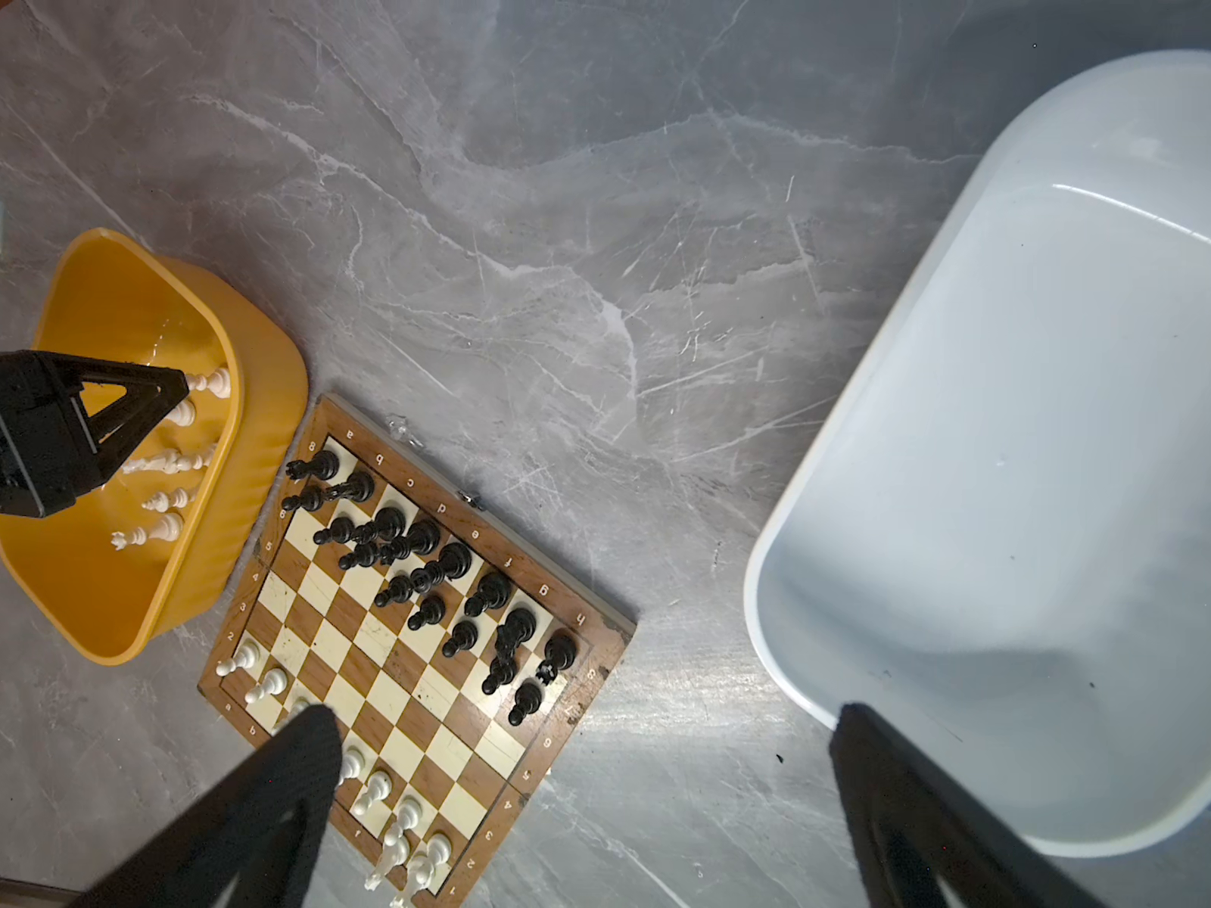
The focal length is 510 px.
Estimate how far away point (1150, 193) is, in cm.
21.0
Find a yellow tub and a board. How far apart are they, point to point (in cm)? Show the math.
Yellow tub: pixel (134, 307), depth ≈ 35.4 cm
Board: pixel (427, 729), depth ≈ 32.2 cm
Gap across the image ≈ 33.4 cm
Depth gap = 35.4 - 32.2 = 3.2 cm
Distance = √(gap across the image² + depth gap²) = √(33.4² + 3.2²) = 33.6 cm
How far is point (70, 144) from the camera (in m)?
0.395
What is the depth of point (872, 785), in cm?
8.2
